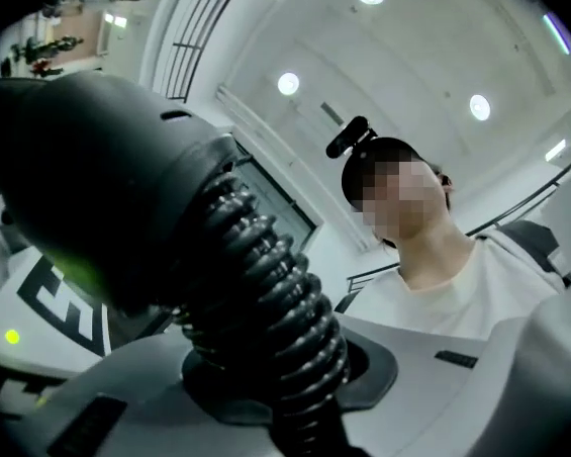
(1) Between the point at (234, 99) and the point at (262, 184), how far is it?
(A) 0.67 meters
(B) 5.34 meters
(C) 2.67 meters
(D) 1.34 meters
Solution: (C) 2.67 meters
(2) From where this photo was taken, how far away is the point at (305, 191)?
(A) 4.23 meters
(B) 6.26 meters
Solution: (A) 4.23 meters
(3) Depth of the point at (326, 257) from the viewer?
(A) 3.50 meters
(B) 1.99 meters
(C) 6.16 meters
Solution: (A) 3.50 meters
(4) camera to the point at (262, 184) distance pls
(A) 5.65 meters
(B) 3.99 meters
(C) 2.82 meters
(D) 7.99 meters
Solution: (B) 3.99 meters
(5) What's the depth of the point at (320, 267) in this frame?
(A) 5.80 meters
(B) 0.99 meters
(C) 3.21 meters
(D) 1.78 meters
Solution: (C) 3.21 meters
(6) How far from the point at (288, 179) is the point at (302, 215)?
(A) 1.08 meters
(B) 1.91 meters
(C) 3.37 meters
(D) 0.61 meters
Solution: (A) 1.08 meters
